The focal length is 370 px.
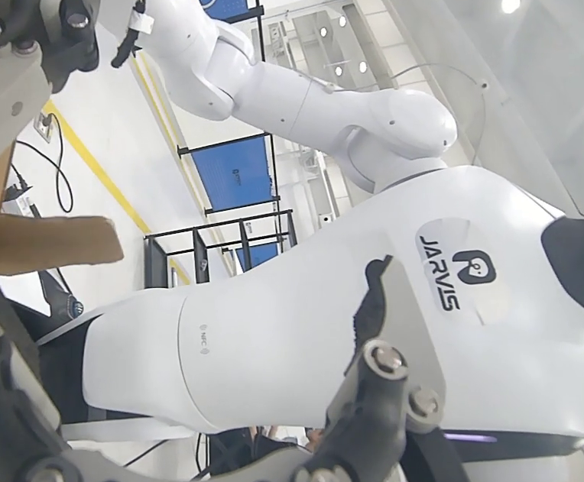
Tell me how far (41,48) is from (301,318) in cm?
36.1

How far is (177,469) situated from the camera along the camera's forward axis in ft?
7.329

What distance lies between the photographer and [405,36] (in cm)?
520.8

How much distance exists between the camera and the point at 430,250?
373mm

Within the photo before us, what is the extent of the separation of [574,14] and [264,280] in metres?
4.272

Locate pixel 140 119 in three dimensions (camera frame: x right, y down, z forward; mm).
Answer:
(-1266, -1049, 2927)

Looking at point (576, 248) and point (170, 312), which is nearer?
point (576, 248)

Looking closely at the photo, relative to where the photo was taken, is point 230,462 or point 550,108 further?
point 550,108

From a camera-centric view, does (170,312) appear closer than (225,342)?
No

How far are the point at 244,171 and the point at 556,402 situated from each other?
415.1 cm

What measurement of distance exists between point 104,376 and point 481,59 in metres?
4.963

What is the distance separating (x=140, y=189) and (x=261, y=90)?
239.6 cm

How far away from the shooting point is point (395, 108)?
0.515 meters

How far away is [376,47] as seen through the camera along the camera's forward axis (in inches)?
205.99

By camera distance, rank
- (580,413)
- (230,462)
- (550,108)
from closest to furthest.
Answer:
1. (580,413)
2. (230,462)
3. (550,108)

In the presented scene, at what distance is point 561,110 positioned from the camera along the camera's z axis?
3866mm

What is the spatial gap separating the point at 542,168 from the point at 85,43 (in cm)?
479.5

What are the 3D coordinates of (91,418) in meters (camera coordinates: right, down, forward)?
(-0.308, 0.283, 0.514)

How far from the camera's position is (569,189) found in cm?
402.9

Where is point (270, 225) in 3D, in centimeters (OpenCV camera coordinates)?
(-21.9, -15.8, 390.6)

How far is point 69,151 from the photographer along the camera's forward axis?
162.8 cm

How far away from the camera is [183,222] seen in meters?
3.793

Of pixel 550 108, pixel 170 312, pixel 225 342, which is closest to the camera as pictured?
pixel 225 342
